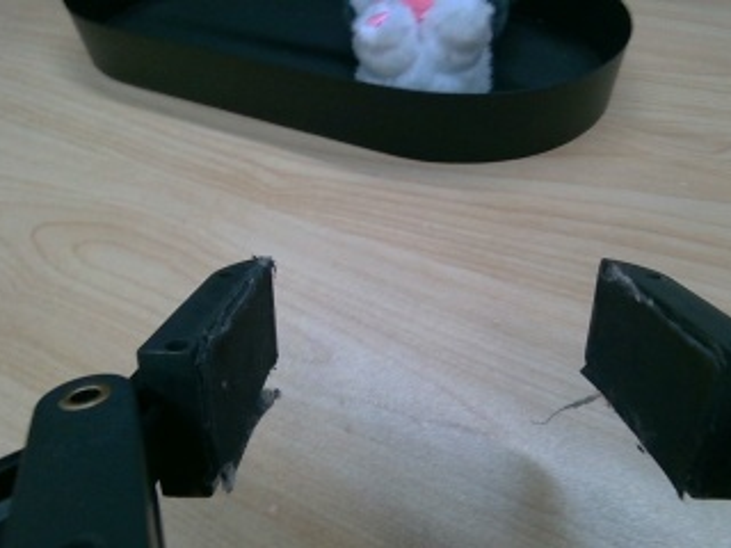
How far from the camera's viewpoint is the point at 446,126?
0.185m

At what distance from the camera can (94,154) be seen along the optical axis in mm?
217

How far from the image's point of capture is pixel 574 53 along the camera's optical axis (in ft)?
0.814

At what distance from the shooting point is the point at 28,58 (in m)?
0.288

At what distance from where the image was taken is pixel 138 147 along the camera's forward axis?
8.60 inches

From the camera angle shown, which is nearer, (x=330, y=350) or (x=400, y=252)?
(x=330, y=350)

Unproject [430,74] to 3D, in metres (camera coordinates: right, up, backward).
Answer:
(0.024, 0.073, -0.180)

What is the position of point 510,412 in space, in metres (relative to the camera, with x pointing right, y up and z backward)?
(0.037, -0.036, -0.126)

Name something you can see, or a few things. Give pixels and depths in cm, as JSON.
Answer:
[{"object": "plush toy", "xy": [423, 39], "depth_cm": 17.6}, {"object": "tray", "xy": [423, 122], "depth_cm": 18.6}]

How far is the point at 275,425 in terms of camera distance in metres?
0.128

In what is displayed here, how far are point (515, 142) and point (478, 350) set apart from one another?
9.3 cm

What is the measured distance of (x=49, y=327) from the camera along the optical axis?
0.154m

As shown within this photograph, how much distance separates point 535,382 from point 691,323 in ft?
0.211

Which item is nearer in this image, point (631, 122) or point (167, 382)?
point (167, 382)

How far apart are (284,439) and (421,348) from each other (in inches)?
1.74

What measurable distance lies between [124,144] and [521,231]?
0.562 ft

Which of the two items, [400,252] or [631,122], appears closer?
[400,252]

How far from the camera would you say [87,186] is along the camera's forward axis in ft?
0.661
